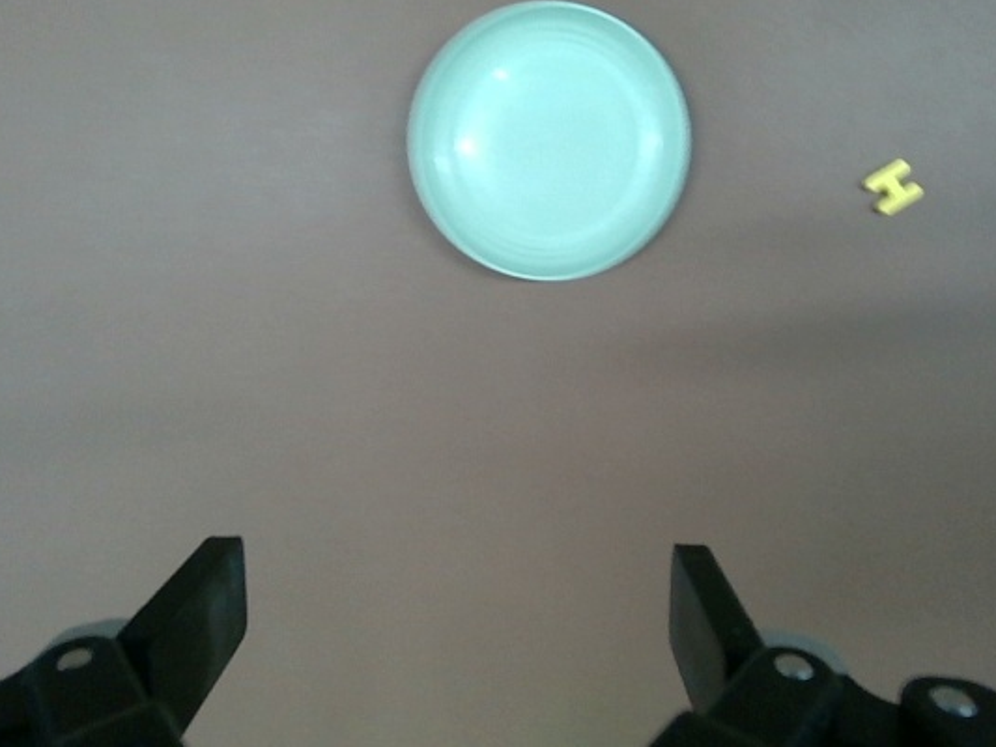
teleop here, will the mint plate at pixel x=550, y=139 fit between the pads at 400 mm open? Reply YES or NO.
YES
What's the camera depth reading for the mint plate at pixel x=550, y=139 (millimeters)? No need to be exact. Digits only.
548
